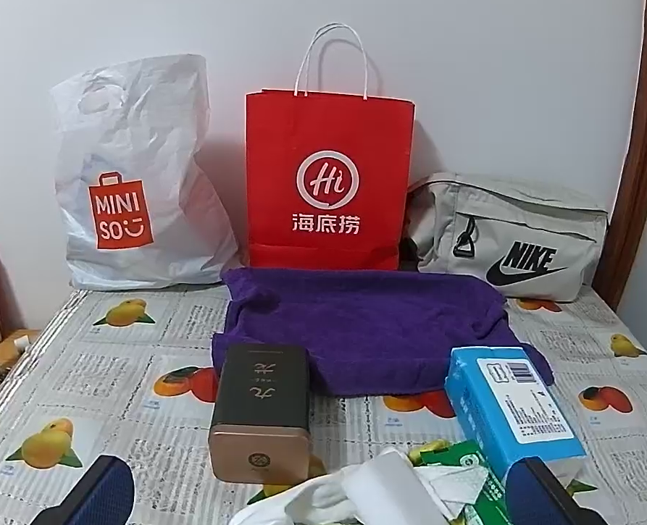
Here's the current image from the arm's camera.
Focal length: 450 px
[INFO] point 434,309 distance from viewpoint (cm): 60.8
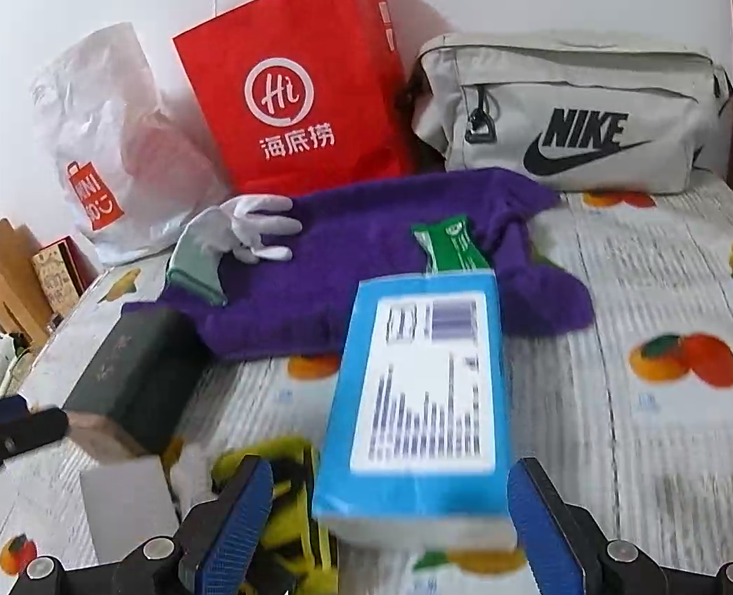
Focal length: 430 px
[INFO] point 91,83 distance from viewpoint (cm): 40.5
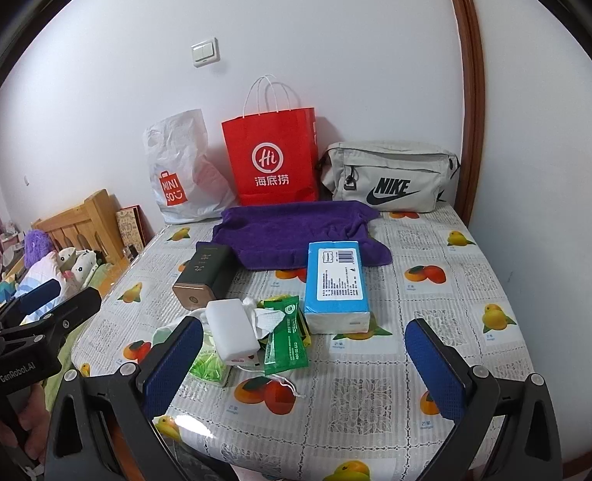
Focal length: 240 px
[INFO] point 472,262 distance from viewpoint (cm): 40.7
